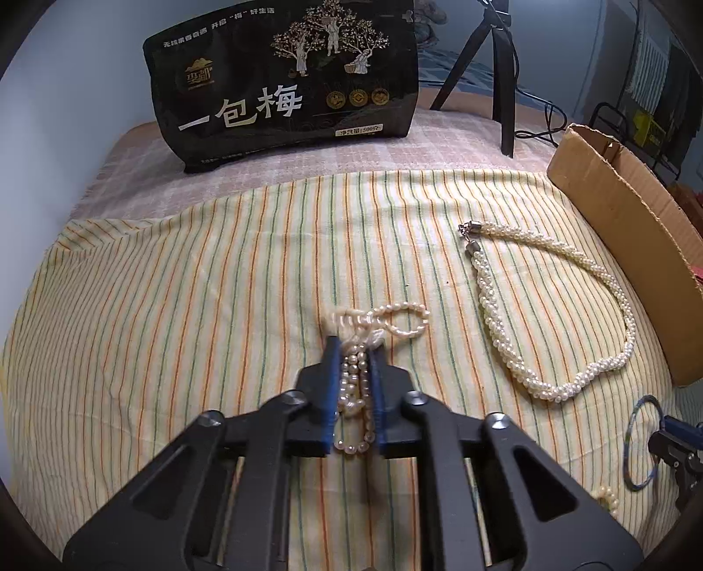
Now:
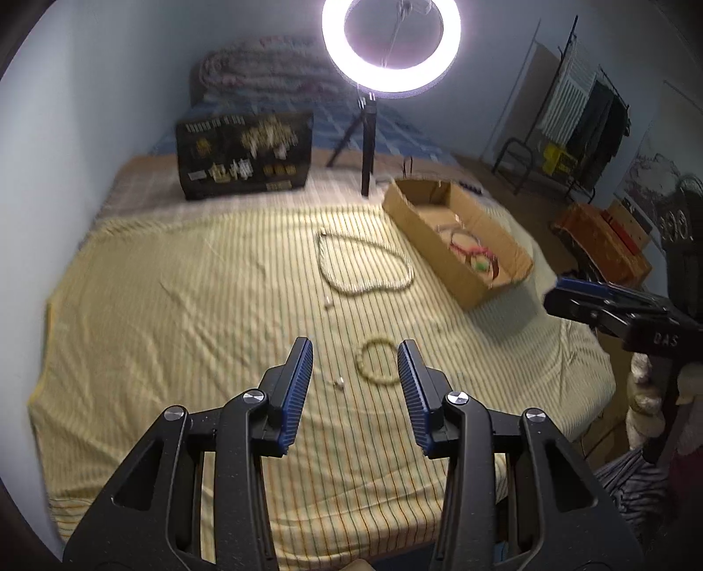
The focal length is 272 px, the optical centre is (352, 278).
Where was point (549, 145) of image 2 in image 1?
[638, 112]
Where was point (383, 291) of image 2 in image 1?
[604, 379]
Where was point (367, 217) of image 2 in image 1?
[537, 194]
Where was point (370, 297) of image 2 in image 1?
[587, 400]
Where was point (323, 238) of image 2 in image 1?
[477, 241]
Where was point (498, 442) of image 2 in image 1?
on the gripper
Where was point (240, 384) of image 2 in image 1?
out of view
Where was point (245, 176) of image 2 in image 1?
[286, 109]
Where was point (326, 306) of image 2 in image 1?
hidden
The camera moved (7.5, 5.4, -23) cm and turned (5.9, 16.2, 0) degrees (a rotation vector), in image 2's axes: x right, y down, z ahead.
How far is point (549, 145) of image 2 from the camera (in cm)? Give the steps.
Match in image 1: (638, 112)
Lens distortion: too large to triangulate
Depth ~ 164.2 cm
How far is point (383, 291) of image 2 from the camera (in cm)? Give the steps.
Match in image 1: (604, 379)
Lens distortion: too large to triangulate
Depth ~ 35.9 cm
